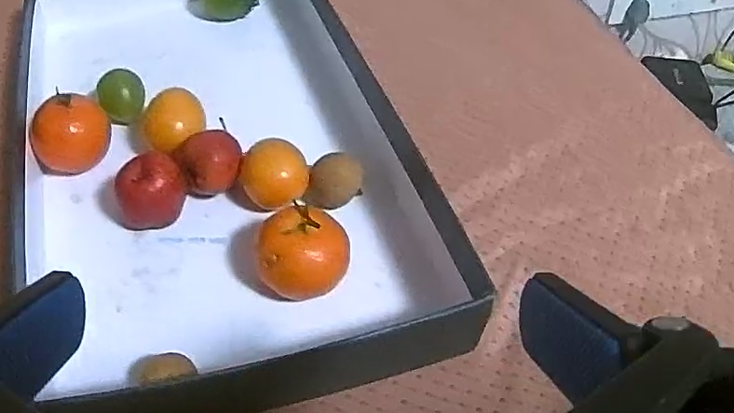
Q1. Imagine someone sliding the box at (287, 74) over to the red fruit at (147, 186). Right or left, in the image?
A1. left

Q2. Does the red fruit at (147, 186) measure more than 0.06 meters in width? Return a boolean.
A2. false

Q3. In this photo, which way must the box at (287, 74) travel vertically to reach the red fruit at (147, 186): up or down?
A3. down

